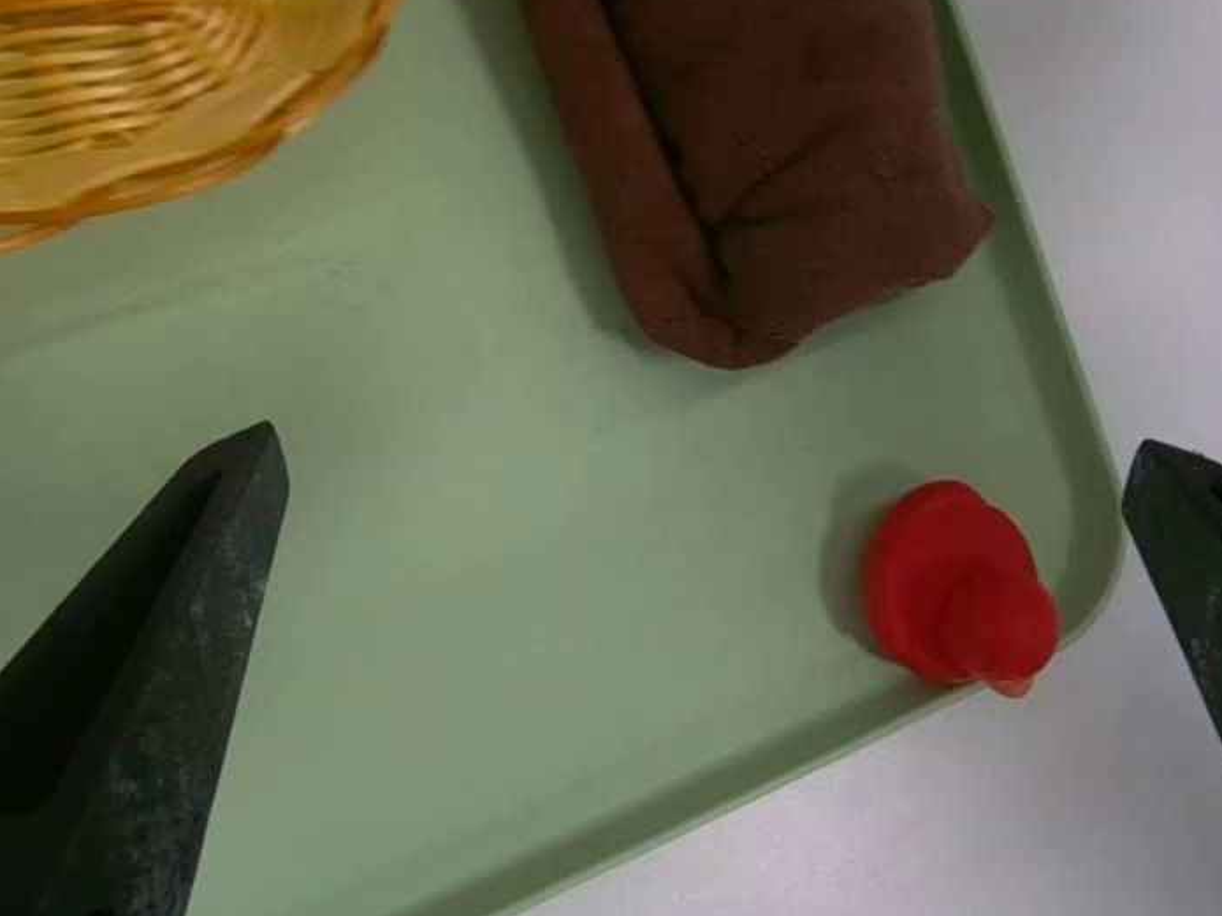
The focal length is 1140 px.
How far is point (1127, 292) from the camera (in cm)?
31.7
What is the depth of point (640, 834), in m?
0.277
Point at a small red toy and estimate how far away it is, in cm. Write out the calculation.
Position in the image: (962, 617)
Edges: (876, 533), (1049, 660)
Apparent size = √((1049 − 876)² + (660 − 533)²) = 215 px
Physical size ≈ 4.9 cm
Depth = focal length × physical size / apparent size = 1140 × 4.9 / 215 = 26.0 cm
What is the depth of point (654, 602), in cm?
27.9
